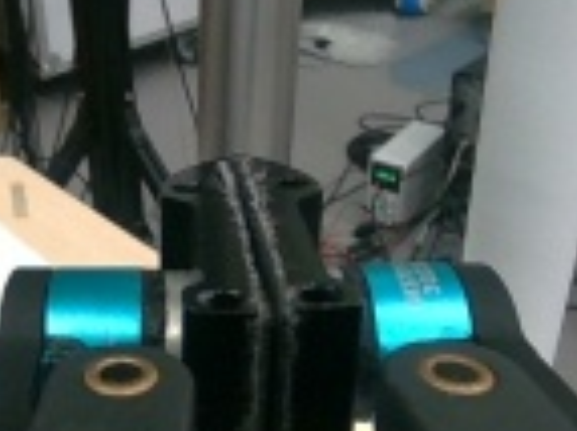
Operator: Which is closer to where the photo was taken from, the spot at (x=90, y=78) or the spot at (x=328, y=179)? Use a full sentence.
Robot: Weighing the spot at (x=90, y=78) against the spot at (x=328, y=179) for camera distance, the nearer is the spot at (x=90, y=78).
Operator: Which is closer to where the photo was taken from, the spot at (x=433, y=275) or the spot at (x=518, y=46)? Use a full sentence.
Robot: Weighing the spot at (x=433, y=275) against the spot at (x=518, y=46) for camera distance, the nearer is the spot at (x=433, y=275).
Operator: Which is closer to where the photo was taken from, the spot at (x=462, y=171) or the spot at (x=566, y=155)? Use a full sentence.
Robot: Weighing the spot at (x=462, y=171) against the spot at (x=566, y=155) for camera distance, the nearer is the spot at (x=566, y=155).
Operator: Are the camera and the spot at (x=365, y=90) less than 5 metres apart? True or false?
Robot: True.
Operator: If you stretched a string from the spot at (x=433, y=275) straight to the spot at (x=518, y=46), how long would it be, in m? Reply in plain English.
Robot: Straight-line distance, the spot at (x=433, y=275) to the spot at (x=518, y=46): 0.06 metres.
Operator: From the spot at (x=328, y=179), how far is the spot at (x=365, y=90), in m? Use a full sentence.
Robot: The actual distance between the spot at (x=328, y=179) and the spot at (x=365, y=90) is close to 0.52 metres.
